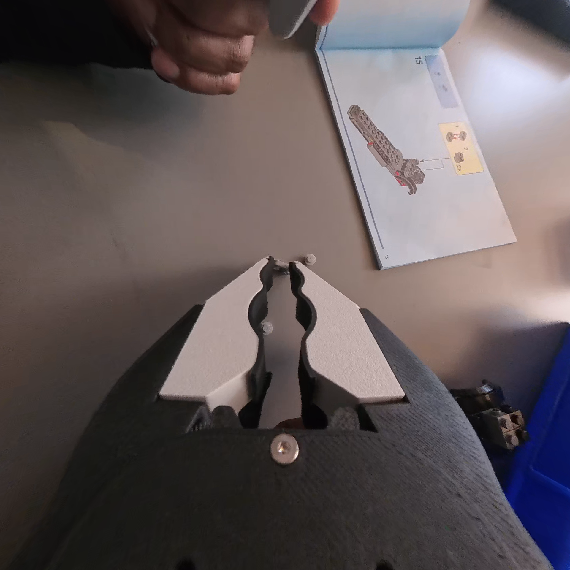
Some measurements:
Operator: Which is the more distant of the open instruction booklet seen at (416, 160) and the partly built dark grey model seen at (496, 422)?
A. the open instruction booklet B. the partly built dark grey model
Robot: A
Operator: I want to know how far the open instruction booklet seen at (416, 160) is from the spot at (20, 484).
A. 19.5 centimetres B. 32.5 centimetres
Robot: B
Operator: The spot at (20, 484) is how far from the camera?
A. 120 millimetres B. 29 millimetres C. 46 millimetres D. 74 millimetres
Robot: A
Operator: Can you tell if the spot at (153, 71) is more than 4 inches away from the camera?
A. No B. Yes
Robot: B
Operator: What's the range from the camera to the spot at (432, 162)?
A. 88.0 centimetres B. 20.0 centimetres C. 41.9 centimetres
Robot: B
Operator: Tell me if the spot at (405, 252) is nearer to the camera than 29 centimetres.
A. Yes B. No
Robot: A
